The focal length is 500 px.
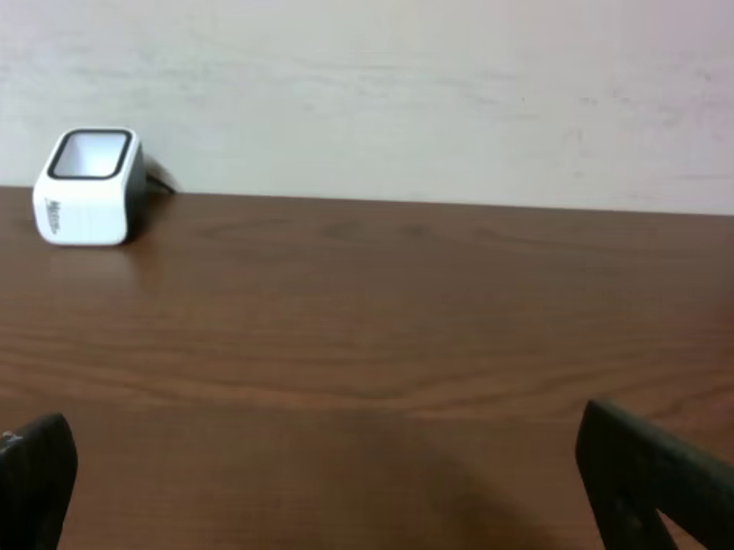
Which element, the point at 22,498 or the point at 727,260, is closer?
the point at 22,498

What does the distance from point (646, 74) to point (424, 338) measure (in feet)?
1.321

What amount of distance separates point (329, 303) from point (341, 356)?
6.7 centimetres

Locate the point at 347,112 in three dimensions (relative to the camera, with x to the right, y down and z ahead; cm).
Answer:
(-2.3, -18.4, 56.0)

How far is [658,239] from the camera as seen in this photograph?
1.872ft

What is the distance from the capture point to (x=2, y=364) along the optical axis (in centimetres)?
32.3

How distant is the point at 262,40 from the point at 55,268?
0.312 m

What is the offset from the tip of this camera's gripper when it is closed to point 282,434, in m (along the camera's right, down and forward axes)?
(-0.042, 0.062, 0.203)

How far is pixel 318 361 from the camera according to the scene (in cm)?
35.6

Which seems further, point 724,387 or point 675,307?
point 675,307

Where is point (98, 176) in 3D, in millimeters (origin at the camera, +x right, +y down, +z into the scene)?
(-258, -95, 452)

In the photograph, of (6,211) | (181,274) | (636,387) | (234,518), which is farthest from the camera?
(6,211)

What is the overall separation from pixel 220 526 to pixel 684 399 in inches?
12.19

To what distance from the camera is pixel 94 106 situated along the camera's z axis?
1.765 ft

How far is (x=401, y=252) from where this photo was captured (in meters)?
0.502

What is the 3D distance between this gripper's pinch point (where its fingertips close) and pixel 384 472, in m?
0.205

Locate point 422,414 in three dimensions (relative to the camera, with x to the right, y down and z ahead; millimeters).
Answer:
(35, 89, 322)

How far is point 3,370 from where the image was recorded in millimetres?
318

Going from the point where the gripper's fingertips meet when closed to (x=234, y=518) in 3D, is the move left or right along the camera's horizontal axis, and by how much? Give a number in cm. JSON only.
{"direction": "left", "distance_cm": 5.8}

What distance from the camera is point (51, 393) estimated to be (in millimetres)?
305

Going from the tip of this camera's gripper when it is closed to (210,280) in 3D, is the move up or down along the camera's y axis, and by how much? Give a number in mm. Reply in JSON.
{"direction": "up", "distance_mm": 30}

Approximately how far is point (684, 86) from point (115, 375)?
2.065 feet

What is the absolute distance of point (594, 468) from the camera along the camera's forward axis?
0.095 meters

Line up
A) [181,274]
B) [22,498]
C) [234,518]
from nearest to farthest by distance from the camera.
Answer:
[22,498] < [234,518] < [181,274]

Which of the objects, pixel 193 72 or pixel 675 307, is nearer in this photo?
pixel 675 307

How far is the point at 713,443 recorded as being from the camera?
32.4 cm

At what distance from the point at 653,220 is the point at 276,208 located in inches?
17.32
